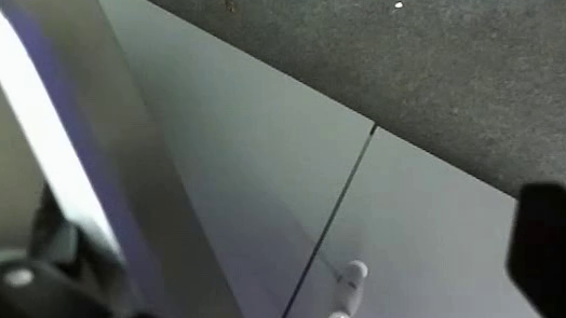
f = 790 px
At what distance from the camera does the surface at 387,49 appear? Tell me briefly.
Somewhere near 136 cm.

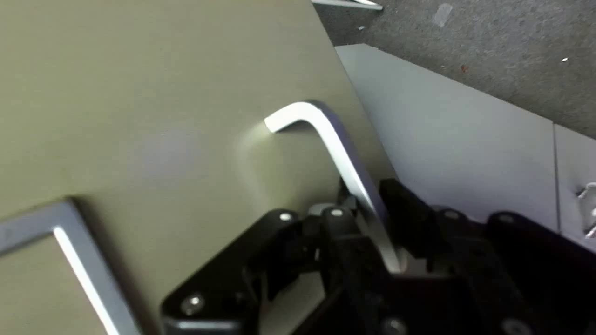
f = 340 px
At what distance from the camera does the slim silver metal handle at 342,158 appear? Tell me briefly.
Somewhere near 15 cm.

